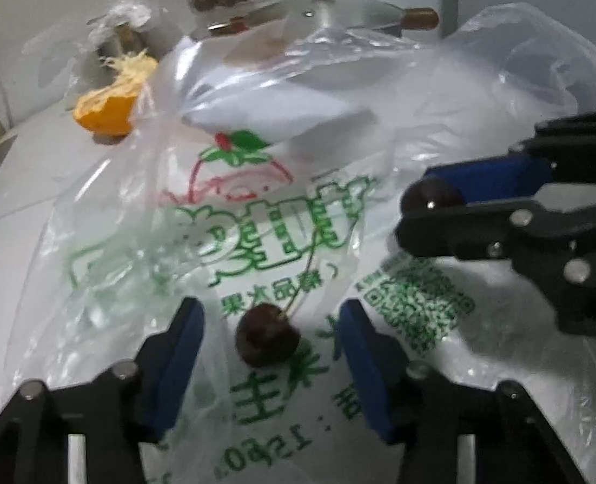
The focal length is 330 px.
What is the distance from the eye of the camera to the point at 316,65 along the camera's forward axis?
0.12m

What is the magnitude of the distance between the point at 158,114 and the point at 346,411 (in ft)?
0.46

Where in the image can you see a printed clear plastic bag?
(271,221)

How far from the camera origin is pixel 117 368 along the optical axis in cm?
7.5

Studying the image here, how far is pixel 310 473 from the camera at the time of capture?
4.09 inches

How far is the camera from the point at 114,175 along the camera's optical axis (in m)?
0.12

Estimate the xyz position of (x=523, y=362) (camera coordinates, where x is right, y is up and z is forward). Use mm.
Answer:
(105, -57, 120)

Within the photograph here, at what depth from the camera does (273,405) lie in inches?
4.86

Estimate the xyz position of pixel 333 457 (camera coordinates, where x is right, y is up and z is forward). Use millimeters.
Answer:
(16, -83, 108)

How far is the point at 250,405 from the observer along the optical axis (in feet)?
0.41

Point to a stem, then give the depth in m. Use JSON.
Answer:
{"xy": [307, 269], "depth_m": 0.165}

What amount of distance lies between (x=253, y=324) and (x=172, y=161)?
74mm

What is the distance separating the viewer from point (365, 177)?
182mm

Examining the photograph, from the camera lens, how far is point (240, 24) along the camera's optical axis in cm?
35.0

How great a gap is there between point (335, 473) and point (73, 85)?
1.673ft

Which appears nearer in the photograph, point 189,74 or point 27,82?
point 189,74

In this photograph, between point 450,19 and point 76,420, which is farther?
point 450,19

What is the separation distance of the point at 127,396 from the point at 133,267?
0.07 metres

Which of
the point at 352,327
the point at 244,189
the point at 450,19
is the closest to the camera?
the point at 352,327
